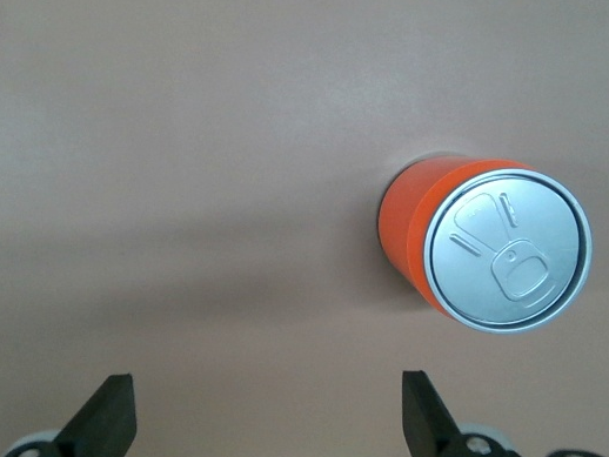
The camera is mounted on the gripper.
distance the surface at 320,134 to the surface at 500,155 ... 9.8 inches
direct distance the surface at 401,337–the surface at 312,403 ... 6.6 inches
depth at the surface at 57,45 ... 23.4 inches
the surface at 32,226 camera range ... 25.2 inches
